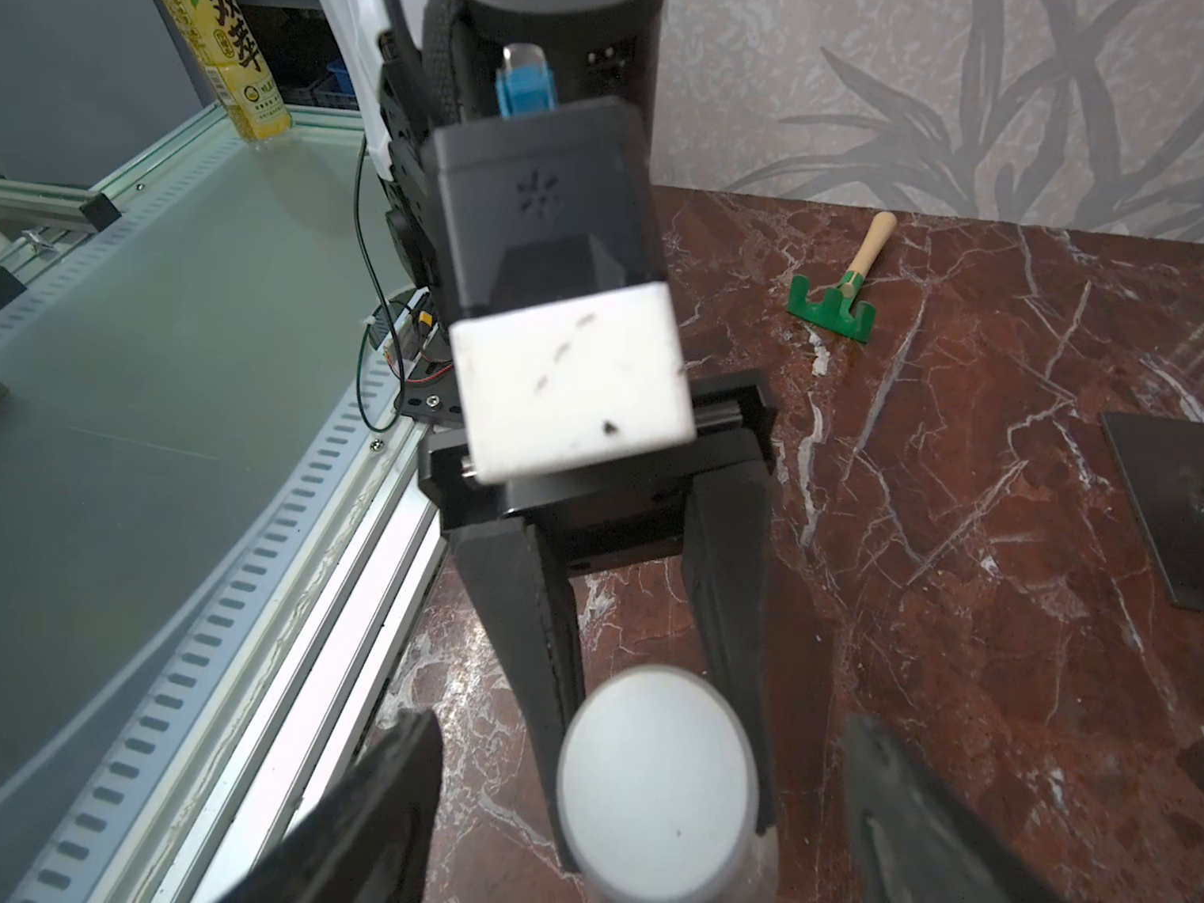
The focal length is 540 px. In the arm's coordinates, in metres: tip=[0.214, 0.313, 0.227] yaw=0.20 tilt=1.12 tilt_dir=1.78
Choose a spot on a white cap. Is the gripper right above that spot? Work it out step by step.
White cap: pixel (657, 783)
Where the gripper would land: (640, 750)
Error right in the image ≈ 0.003 m
Error up in the image ≈ -0.006 m
Image right, in the arm's axes = (cos(yaw), sin(yaw)) = (cos(0.20), sin(0.20)) = (0.980, 0.199)
Image up, in the arm's axes = (-sin(yaw), cos(yaw)) = (-0.199, 0.980)
Move = error right × image right + error up × image up = 0.003 × (0.980, 0.199) + (-0.006) × (-0.199, 0.980) = (0.004, -0.005) m
New position = tip + move = (0.214, 0.313) + (0.004, -0.005) = (0.218, 0.308) m
Length of the move = √(0.004² + (-0.005)²) = 0.006 m
Lined up (within 0.02 m)? 0.006 < 0.02, so yes
